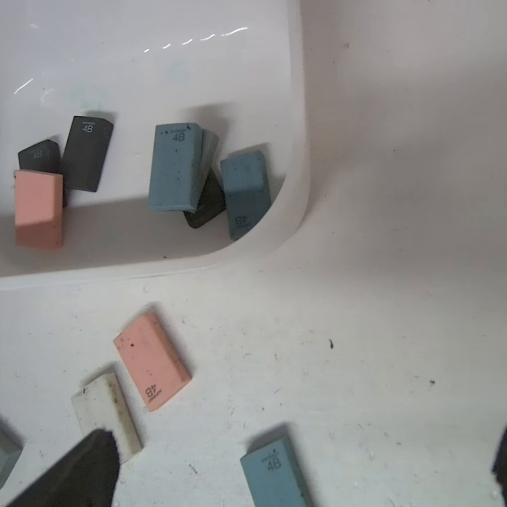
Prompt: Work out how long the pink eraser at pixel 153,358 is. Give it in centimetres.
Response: Taking its longest dimension, the pink eraser at pixel 153,358 measures about 4.6 cm.

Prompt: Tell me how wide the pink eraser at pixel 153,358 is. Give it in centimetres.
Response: The physical width of the pink eraser at pixel 153,358 comes out to 2.9 cm.

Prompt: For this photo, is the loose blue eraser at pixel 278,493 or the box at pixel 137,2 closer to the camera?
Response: Weighing the loose blue eraser at pixel 278,493 against the box at pixel 137,2 for camera distance, the nearer is the loose blue eraser.

